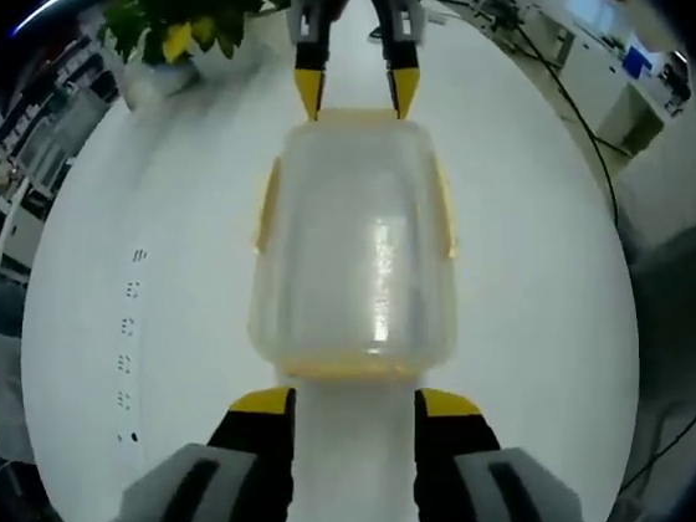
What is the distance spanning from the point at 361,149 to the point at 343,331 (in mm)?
185

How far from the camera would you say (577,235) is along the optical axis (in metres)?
0.21

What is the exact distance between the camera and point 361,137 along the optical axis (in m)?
0.27

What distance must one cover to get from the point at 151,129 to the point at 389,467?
61.3 centimetres

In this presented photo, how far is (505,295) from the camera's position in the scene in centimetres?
19.4

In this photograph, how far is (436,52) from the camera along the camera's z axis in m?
0.35

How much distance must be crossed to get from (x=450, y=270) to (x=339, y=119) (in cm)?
21.5

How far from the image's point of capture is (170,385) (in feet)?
0.61

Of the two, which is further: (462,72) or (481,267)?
(462,72)

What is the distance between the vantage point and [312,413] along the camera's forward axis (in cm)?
17.5

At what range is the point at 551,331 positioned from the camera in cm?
17.7

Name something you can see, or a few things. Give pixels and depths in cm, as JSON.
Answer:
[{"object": "round white table", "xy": [149, 246], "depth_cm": 24.5}]

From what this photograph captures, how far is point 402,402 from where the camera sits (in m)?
0.17

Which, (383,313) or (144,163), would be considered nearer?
(383,313)

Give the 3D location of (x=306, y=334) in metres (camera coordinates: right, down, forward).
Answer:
(-0.033, 0.057, 0.198)

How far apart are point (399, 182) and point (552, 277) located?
17.8 centimetres

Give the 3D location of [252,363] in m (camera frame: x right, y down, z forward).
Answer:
(-0.078, 0.083, 0.192)

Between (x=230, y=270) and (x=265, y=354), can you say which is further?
(x=230, y=270)
